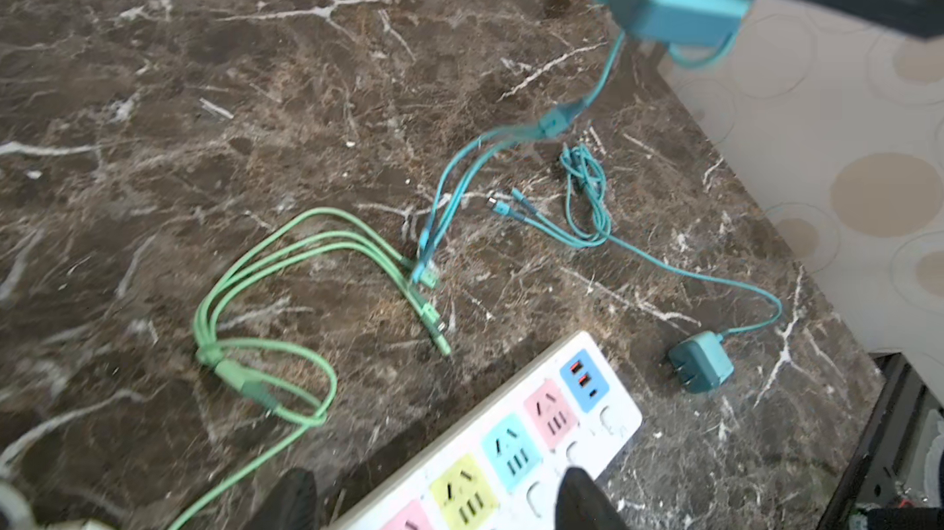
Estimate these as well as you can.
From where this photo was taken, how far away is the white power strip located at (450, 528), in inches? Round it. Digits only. 10
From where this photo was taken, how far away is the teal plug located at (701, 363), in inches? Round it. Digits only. 15
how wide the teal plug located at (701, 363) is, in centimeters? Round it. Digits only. 5
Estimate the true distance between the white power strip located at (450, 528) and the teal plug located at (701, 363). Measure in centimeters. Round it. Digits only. 28
